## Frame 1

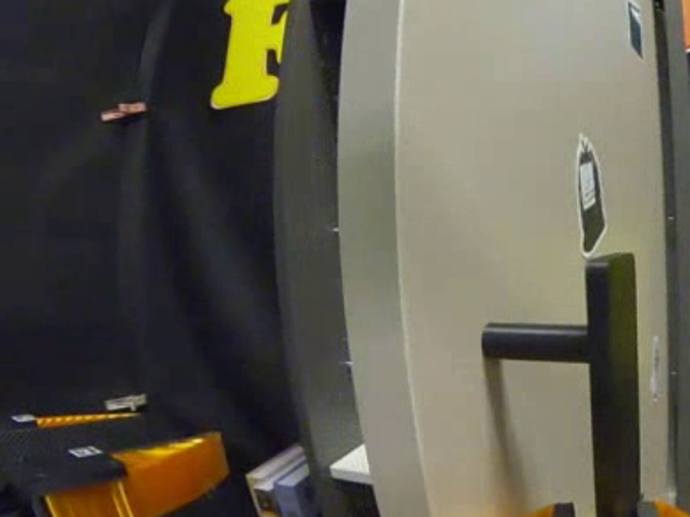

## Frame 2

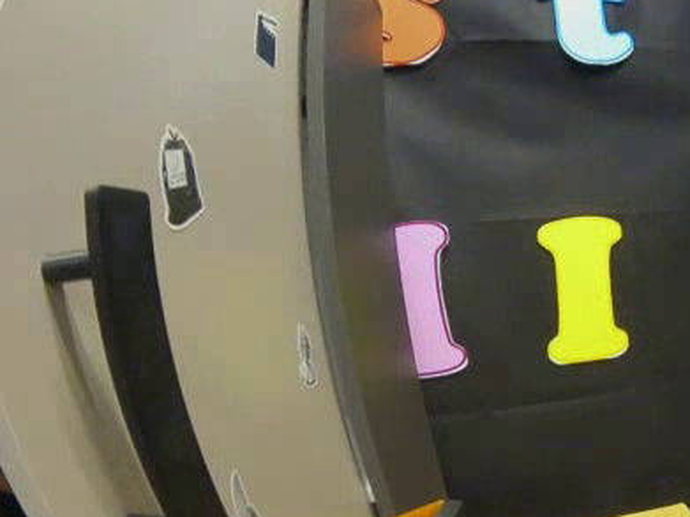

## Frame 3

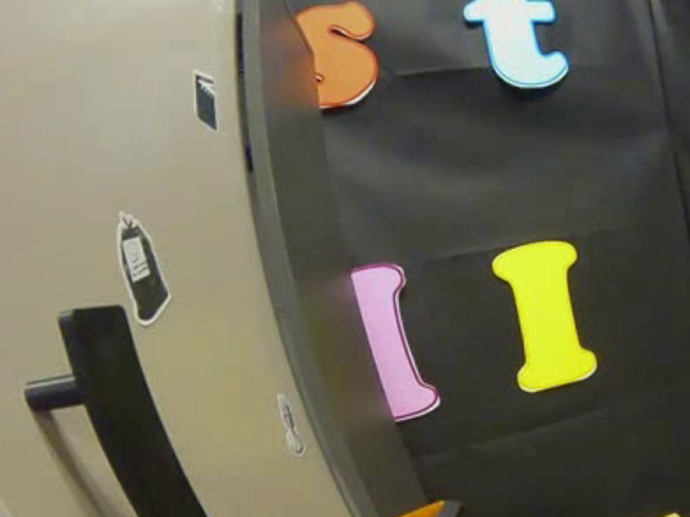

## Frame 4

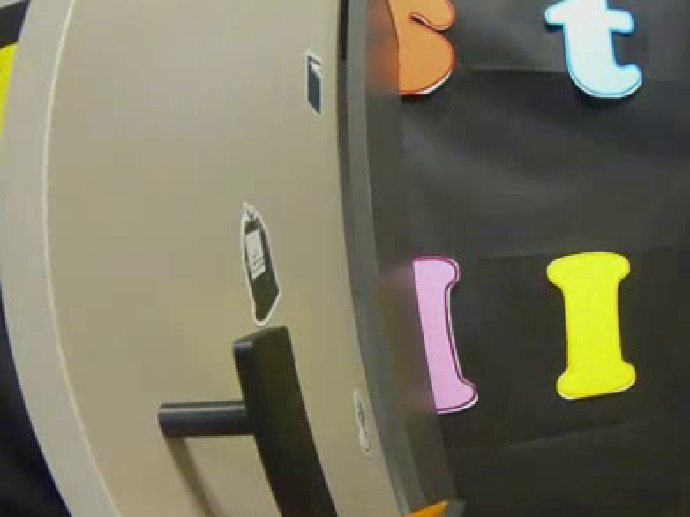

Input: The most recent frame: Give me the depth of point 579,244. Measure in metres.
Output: About 1.037 meters from the camera.
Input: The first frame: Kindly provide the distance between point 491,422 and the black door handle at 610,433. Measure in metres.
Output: ~0.035 meters
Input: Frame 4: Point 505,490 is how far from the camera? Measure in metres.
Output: Estimated at 1.028 meters.
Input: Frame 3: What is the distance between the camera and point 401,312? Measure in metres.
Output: 1.068 meters, roughly.
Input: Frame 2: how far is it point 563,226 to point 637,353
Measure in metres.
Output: It's about 0.336 meters.
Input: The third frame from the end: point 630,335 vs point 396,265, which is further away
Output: The farther one is point 630,335.
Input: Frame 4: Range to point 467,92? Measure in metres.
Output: About 1.074 meters from the camera.
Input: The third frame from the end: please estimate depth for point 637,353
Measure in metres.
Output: About 1.015 meters from the camera.
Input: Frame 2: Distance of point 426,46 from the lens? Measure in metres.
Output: Maybe 1.079 meters.
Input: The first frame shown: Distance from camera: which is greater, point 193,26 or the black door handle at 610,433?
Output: Point 193,26 lies farther out.
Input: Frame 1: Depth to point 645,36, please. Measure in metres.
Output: Depth: 0.345 meters.
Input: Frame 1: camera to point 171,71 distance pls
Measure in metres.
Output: Estimated at 1.008 meters.
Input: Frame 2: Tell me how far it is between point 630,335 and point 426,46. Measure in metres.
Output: Estimated: 0.794 meters.
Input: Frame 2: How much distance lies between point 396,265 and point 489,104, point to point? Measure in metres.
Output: I get 0.542 meters.
